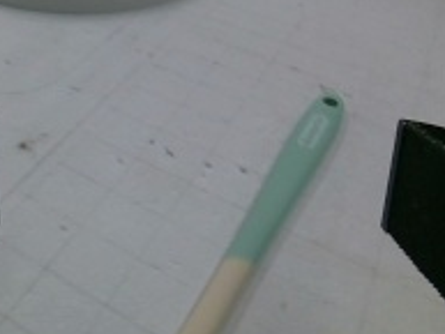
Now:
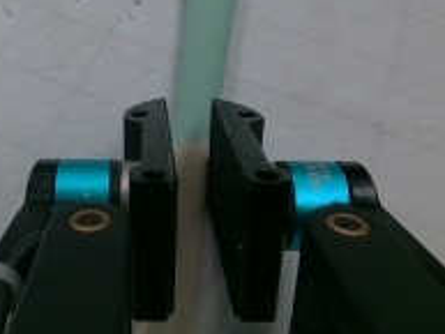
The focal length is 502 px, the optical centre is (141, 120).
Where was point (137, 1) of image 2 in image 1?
[208, 164]
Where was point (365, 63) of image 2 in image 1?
[365, 226]
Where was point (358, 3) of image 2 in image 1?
[361, 184]
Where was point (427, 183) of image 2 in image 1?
[408, 314]
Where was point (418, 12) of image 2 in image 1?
hidden
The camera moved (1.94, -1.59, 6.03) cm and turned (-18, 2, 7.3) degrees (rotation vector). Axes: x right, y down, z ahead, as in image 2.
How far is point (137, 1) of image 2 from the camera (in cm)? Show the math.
Same point in image 1: (208, 164)
Lens distortion: small
With the camera's turn undone = (208, 164) rotated by (18, -2, -7.3) degrees = (186, -3)
Disparity in x = 186 - 137 = 49 px
Pixels from centre = 186 - 141 = 45 px
Depth = (focal length × move right - pixels from centre × move ahead) / disparity = (502 × 1.94 - 45 × 6.03) / 49 = (973.88 - 271.35) / 49 = 702.53 / 49 = 14.3 cm
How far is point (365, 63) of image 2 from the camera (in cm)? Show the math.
Same point in image 1: (365, 226)
Lens distortion: small
With the camera's turn undone = (365, 226) rotated by (18, -2, -7.3) degrees = (344, 39)
Disparity in y = 39 - 63 = -24 px
Pixels from centre = 39 - 120 = -81 px
Depth = (focal length × move down - pixels from centre × move ahead) / disparity = (502 × (-1.59) - (-81) × 6.03) / (-24) = (-798.18 - (-488.43)) / (-24) = -309.75 / (-24) = 12.9 cm
